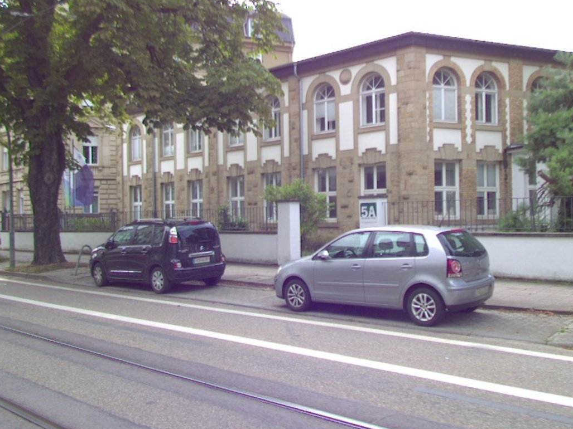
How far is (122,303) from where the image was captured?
10883 millimetres

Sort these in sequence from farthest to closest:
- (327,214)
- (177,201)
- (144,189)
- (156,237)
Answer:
(144,189)
(177,201)
(327,214)
(156,237)

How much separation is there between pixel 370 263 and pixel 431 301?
45.4 inches

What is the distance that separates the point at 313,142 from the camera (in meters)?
23.6

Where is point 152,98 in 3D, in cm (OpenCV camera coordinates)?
(-353, -298, 1471)

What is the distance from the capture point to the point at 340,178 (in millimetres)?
22654

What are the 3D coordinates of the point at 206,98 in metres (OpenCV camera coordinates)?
(-2.15, -3.04, 14.96)

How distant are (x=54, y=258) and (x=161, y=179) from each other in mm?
13312

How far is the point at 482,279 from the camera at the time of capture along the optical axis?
8217 mm

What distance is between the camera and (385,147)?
21195mm

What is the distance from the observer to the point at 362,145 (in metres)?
22.0

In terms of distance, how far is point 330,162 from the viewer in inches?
905

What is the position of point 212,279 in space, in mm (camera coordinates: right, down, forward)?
(-1775, 1523, 13442)

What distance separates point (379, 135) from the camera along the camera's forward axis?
21.5 metres

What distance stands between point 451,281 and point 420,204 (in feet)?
42.5

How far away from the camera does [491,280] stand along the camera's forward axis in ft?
27.2

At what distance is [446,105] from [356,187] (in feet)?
15.3

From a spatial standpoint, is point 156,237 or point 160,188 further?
point 160,188

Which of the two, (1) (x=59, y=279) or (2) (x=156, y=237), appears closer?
(2) (x=156, y=237)

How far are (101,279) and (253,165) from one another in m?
13.1

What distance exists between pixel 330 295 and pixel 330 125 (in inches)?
605

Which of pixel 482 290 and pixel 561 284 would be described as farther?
pixel 561 284

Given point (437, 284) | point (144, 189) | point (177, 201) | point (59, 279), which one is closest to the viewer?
point (437, 284)
